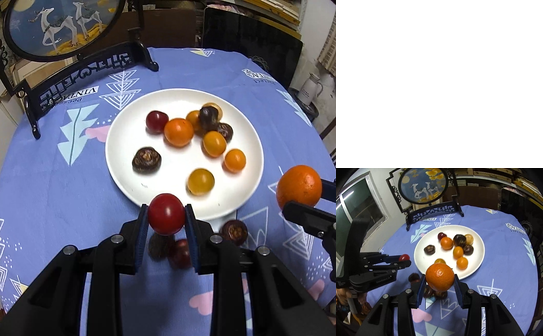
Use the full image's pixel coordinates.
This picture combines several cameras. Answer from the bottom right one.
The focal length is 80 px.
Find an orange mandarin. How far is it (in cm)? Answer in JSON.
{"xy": [439, 277], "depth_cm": 9.7}
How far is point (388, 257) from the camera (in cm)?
16.3
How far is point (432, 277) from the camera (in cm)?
9.9
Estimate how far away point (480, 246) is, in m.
0.250
